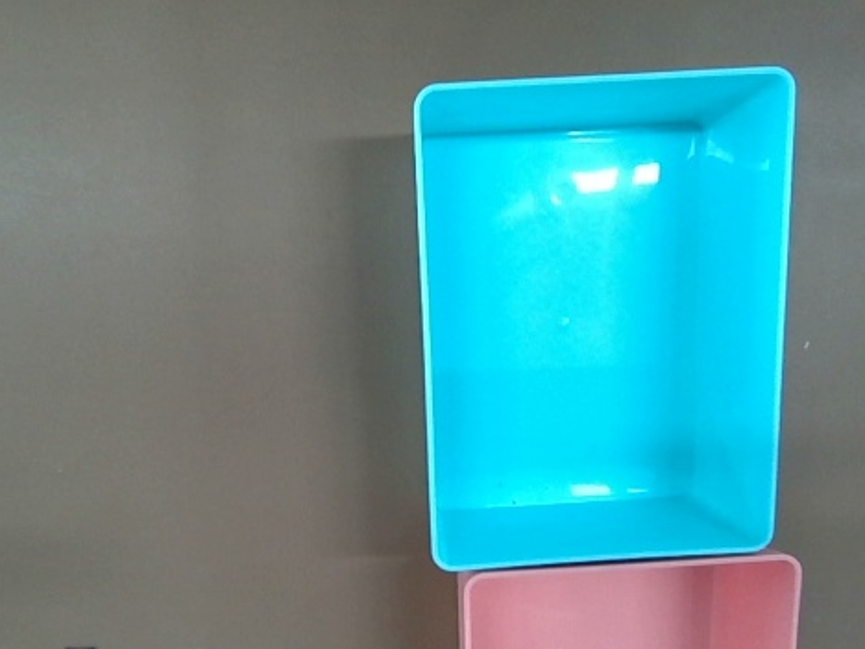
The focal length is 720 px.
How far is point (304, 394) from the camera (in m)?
0.575
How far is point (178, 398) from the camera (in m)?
0.574
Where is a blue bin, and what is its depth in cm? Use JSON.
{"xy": [607, 213], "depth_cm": 55.4}
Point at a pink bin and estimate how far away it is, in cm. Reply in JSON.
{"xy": [673, 648], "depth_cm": 61.5}
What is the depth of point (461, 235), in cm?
55.5
